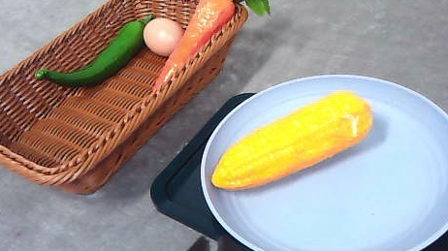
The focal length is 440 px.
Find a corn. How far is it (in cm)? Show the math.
Location: (296, 141)
Edges: (212, 180), (369, 106)
Size in the image = sqrt((369 - 212)**2 + (180 - 106)**2) = 174 px
Physical size ~ 13.5 cm
Distance = focal length * physical size / size in the image = 440 * 13.5 / 174 = 34.1 cm
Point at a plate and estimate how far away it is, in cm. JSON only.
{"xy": [383, 198], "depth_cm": 32.8}
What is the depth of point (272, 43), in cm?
52.5
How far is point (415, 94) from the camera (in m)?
0.361
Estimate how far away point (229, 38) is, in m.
0.444
